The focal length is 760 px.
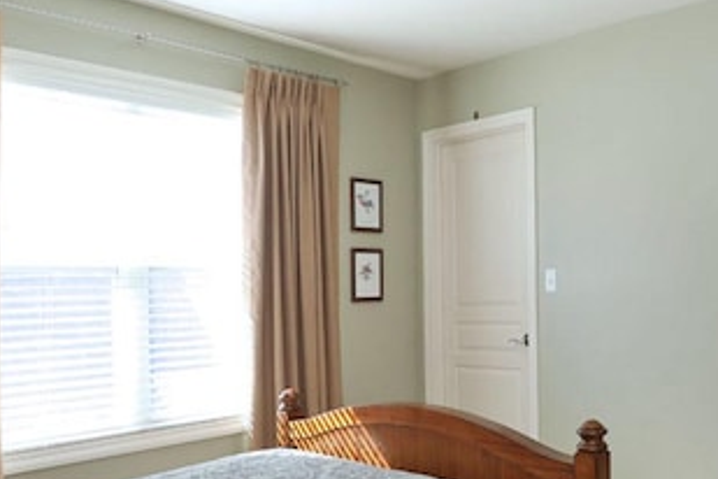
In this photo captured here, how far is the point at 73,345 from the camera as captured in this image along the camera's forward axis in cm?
367

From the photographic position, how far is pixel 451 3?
3.82m

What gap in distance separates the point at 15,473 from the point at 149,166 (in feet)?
4.93

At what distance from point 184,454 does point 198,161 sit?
147 centimetres

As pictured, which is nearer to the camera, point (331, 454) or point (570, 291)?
point (331, 454)

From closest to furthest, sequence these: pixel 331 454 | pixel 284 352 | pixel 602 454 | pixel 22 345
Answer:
1. pixel 602 454
2. pixel 331 454
3. pixel 22 345
4. pixel 284 352

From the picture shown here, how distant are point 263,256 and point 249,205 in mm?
271

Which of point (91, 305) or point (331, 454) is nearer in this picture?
point (331, 454)

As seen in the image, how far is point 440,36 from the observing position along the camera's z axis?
14.1 ft

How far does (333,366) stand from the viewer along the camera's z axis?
4.33 metres

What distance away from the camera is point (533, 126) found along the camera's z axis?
435cm

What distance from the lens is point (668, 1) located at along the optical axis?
3641 mm

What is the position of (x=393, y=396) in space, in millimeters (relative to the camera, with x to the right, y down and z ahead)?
(224, 988, 4779)

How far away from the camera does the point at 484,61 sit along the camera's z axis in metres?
4.69

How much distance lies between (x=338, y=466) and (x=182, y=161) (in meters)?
2.06

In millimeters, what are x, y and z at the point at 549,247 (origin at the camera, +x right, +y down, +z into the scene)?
(1076, 41, 4219)

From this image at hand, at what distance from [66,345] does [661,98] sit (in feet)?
9.97

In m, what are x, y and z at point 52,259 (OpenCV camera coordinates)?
(-1.30, 0.10, 3.65)

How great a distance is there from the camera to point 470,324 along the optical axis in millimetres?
4685

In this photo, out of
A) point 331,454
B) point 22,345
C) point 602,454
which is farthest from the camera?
point 22,345

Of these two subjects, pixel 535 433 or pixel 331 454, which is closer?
pixel 331 454

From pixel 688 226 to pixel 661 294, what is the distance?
365mm

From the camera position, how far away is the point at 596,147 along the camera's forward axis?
4026 mm
